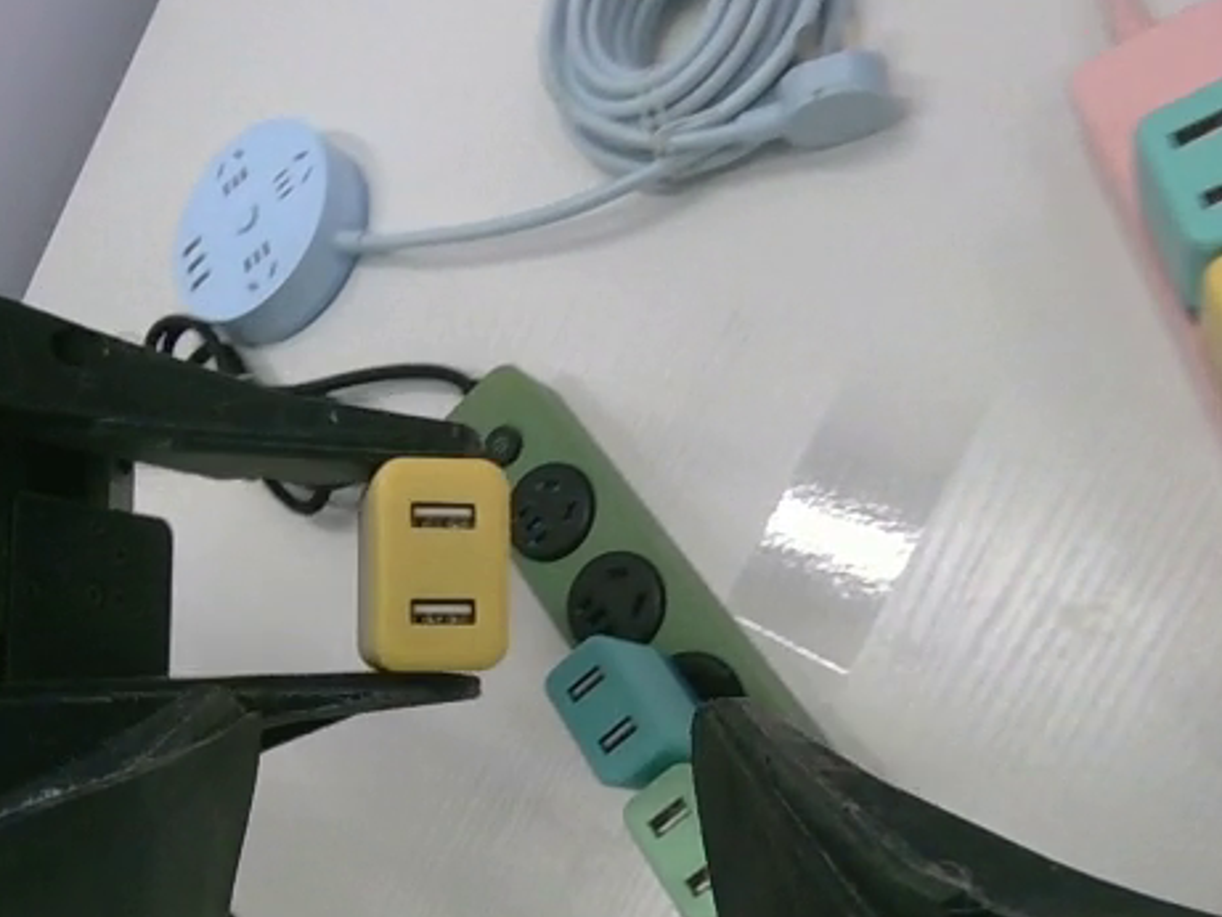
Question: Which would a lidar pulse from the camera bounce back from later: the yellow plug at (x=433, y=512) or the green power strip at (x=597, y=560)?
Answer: the green power strip

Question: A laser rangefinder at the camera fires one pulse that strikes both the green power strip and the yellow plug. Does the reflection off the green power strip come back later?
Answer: yes

